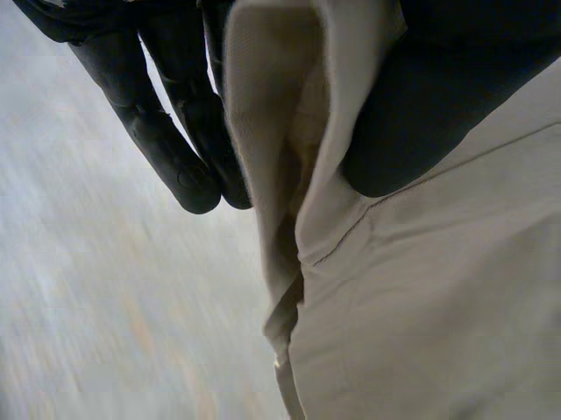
**Question:** Could you estimate how far point (404, 287) is from the camera in m? Number only.
**Answer:** 0.190

**Question:** Tell me the distance from the viewpoint to point (497, 296). Report lengths in m. Number only.
**Answer:** 0.188

**Question:** Distance between point (497, 296) and point (404, 287) please
Report lengths in m. Number only.
**Answer:** 0.051

